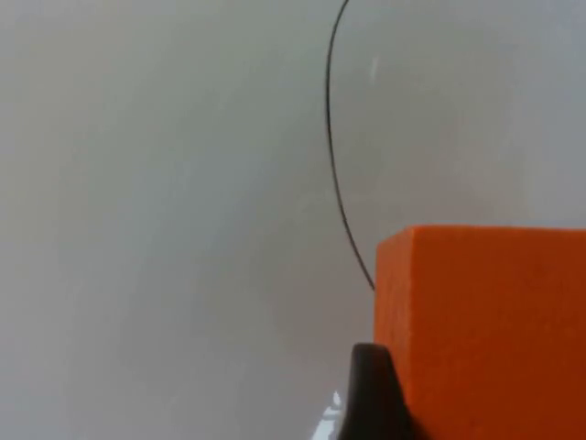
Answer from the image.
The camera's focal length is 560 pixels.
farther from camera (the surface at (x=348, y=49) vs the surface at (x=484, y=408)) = surface at (x=348, y=49)
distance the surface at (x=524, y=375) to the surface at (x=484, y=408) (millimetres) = 8
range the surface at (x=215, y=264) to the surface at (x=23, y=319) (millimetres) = 62
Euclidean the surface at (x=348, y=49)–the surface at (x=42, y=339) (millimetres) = 129
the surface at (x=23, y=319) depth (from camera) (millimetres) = 174
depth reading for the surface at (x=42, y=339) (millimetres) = 174
